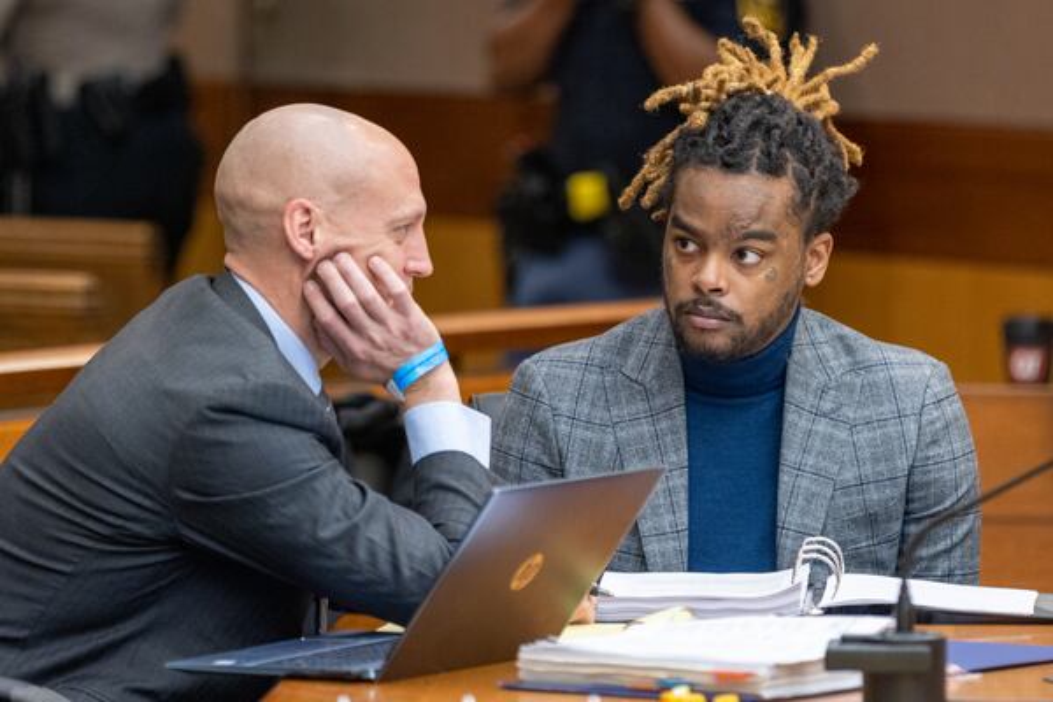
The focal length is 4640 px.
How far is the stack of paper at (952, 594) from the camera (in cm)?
573.0
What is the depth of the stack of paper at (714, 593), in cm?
554.3
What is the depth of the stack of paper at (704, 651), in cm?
491.4
